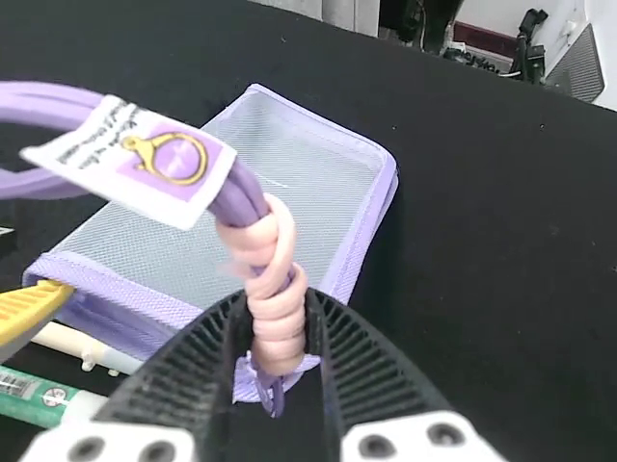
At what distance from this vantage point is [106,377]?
23.1cm

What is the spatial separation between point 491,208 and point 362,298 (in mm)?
118

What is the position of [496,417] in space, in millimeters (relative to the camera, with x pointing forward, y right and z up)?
(234, 97, -100)

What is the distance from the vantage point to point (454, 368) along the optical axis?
24.4 centimetres

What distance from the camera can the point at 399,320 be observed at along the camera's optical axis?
255mm

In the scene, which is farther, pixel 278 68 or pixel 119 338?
pixel 278 68

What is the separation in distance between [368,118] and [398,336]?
0.565 ft

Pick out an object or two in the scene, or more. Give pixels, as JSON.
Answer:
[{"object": "purple strap", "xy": [39, 101]}, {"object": "pink coiled cord", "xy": [274, 288]}]

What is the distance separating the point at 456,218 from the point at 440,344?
0.089 m

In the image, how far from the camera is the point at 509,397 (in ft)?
0.787

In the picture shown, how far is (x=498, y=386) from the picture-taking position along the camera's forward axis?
24.2cm

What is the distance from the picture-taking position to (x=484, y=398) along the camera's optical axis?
0.238m

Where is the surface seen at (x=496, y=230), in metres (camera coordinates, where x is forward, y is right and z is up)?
(0.292, 0.120, 0.001)

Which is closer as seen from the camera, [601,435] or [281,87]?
[601,435]

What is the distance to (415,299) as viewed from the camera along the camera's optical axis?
0.262 meters

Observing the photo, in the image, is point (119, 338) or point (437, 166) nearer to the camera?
point (119, 338)

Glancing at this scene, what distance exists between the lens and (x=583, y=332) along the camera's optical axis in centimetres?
26.5

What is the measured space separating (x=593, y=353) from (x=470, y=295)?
7.8 centimetres
